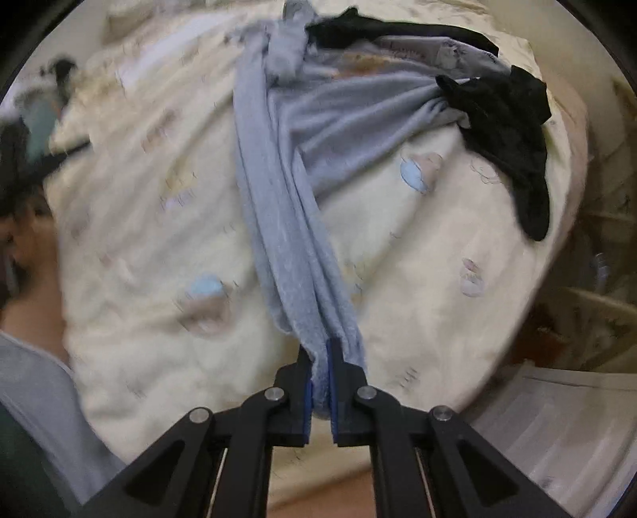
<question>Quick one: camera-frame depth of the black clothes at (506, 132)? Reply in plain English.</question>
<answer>Estimated at 15.7 centimetres.</answer>
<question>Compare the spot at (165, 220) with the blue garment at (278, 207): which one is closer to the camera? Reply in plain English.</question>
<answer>The closer one is the blue garment at (278, 207).</answer>
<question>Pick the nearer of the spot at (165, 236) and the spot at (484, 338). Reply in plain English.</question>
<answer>The spot at (484, 338), by the look of it.</answer>
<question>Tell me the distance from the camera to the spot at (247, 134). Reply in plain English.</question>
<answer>About 15.5 centimetres.</answer>
